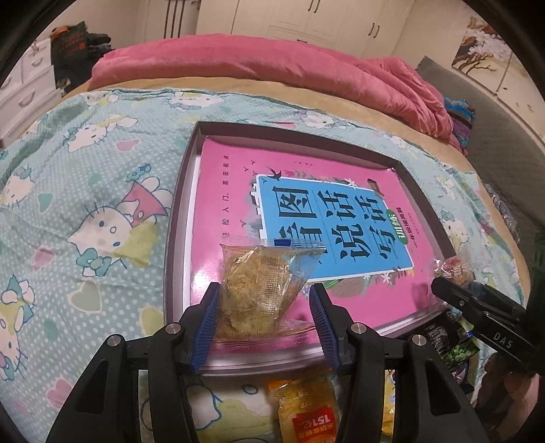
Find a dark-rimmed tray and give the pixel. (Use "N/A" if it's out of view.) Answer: column 177, row 222
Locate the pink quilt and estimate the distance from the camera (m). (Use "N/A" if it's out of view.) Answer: column 273, row 65, 0.403 m
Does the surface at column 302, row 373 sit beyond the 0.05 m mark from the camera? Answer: yep
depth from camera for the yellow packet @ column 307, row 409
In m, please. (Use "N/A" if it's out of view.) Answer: 0.088 m
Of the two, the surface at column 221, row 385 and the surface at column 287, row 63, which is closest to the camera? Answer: the surface at column 221, row 385
